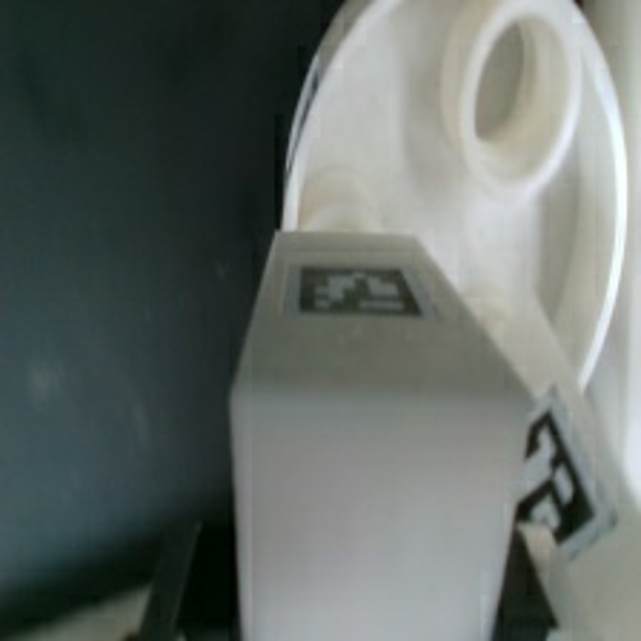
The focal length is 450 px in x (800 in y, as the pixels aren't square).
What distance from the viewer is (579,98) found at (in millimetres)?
135

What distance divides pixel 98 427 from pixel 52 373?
0.020 meters

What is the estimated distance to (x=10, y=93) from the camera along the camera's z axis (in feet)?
0.469

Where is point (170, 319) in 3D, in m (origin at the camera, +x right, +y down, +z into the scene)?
(-0.057, 0.001, 0.167)

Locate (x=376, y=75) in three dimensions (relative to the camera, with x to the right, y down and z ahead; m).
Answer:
(0.016, -0.042, 0.141)

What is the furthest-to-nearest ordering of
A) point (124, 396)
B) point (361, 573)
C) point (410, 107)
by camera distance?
point (124, 396) → point (410, 107) → point (361, 573)

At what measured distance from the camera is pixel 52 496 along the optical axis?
0.181m

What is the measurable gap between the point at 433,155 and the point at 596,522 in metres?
0.077

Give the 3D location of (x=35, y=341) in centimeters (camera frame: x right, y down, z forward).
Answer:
(-10.5, 0.5, 16.4)

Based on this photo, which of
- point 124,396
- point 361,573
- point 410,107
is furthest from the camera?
point 124,396

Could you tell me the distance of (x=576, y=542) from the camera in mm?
110

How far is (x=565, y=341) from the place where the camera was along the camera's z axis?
16.2 cm

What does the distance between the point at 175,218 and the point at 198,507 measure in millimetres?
70

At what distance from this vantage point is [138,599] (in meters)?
0.189

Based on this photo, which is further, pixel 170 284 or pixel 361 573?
pixel 170 284

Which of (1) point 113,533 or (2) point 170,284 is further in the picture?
(1) point 113,533

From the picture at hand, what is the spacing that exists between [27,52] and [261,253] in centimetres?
8.1

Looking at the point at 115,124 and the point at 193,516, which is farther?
the point at 193,516

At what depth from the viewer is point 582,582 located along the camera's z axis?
0.349 feet

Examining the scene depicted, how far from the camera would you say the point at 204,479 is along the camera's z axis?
0.606ft

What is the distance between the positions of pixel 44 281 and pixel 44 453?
0.042 meters

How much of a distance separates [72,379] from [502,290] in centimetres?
16.0

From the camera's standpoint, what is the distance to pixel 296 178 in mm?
136
